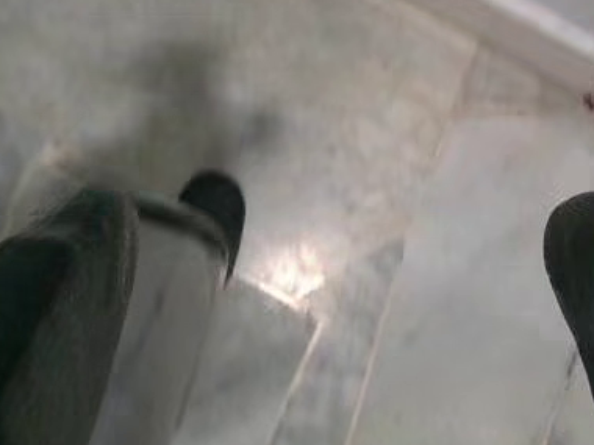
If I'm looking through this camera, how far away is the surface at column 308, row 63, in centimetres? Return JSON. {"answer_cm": 61.8}
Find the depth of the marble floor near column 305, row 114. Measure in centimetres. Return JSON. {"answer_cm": 62.2}
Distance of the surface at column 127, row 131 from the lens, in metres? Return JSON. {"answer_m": 0.608}
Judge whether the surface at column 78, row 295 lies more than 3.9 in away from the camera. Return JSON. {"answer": false}
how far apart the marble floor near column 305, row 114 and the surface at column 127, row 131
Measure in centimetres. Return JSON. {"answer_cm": 17.5}
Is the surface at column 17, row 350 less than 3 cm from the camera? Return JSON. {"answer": false}
